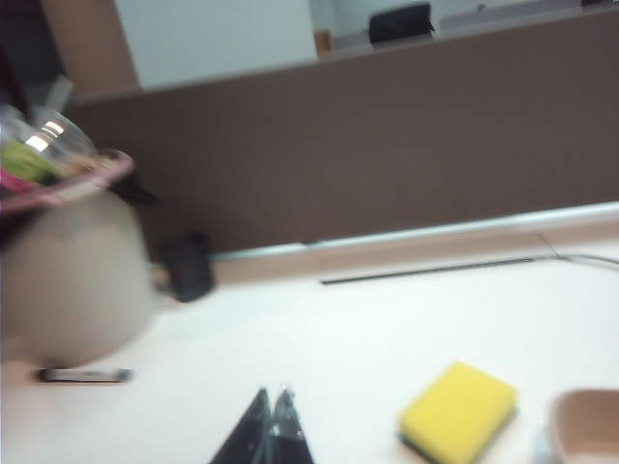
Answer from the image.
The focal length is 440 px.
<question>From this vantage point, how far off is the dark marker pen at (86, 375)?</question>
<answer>around 0.598m</answer>
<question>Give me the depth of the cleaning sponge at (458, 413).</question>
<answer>around 0.408m</answer>
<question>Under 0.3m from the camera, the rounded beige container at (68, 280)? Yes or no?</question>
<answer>no</answer>
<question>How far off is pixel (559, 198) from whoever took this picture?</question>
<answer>around 0.771m</answer>
